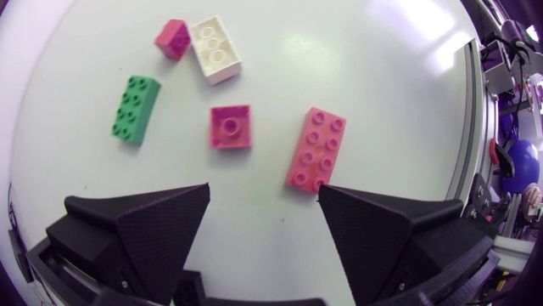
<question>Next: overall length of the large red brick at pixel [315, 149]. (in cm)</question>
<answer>6cm.</answer>
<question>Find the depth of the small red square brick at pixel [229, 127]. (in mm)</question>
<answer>144mm.</answer>
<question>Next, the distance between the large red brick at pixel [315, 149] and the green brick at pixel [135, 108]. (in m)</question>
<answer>0.16m.</answer>
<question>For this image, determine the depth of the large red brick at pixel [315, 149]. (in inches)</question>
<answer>6in.</answer>
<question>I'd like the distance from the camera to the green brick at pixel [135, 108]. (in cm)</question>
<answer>15cm.</answer>
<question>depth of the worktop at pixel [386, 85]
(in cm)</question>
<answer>17cm.</answer>
